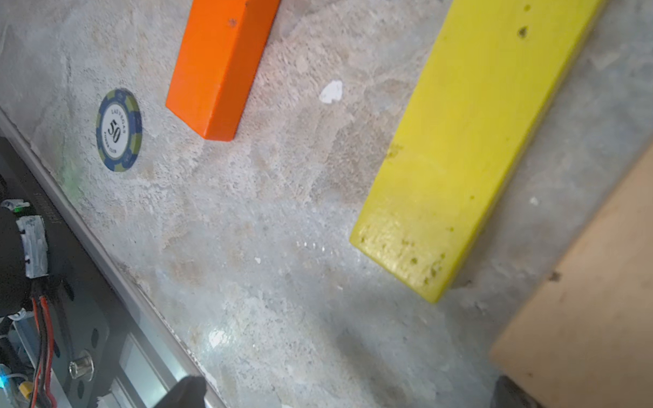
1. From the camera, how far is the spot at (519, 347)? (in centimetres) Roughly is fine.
Estimated at 8 centimetres.
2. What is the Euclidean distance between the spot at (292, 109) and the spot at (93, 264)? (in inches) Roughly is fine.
Roughly 6 inches.
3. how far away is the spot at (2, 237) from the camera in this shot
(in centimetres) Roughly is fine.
22 centimetres, roughly.
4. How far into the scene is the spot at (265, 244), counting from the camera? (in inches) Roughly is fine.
About 6 inches from the camera.
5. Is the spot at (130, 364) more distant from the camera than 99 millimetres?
yes
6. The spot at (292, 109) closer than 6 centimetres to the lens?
no
